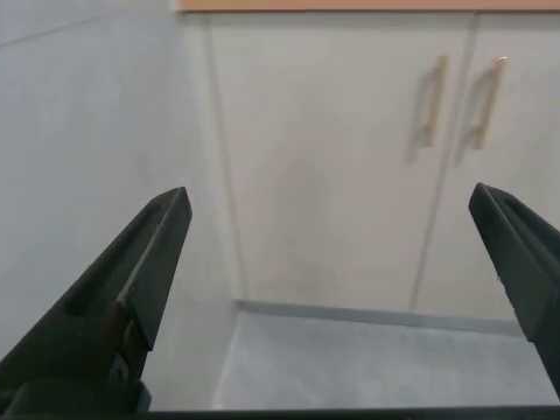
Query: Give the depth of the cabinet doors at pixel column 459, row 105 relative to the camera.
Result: The cabinet doors at pixel column 459, row 105 sits about 59.4 cm away.
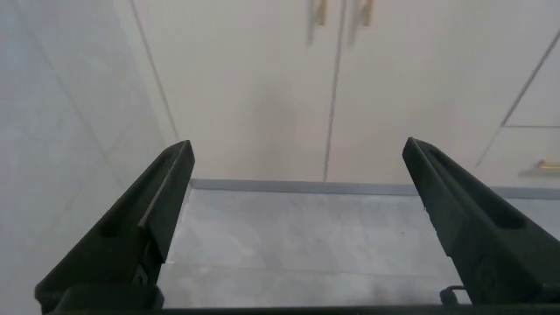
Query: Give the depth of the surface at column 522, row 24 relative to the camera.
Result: The surface at column 522, row 24 sits about 52.1 cm away.
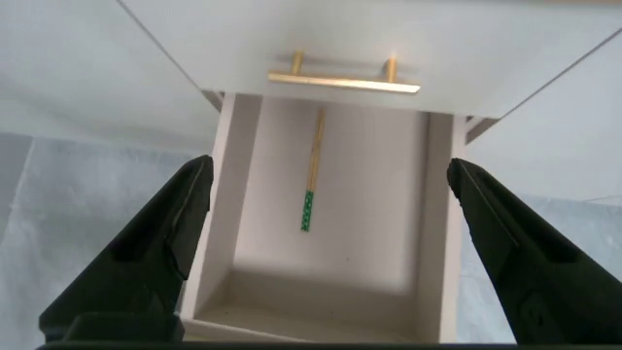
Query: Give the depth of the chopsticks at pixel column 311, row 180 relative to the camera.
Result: The chopsticks at pixel column 311, row 180 sits about 60.3 cm away.
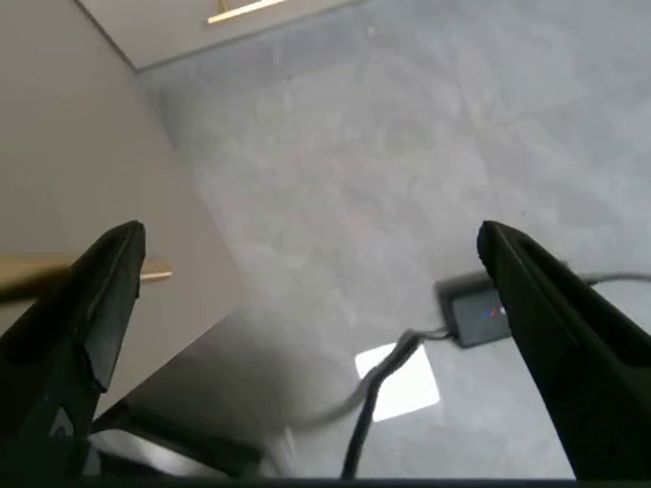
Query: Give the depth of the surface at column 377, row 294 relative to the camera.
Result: The surface at column 377, row 294 sits about 74.3 cm away.
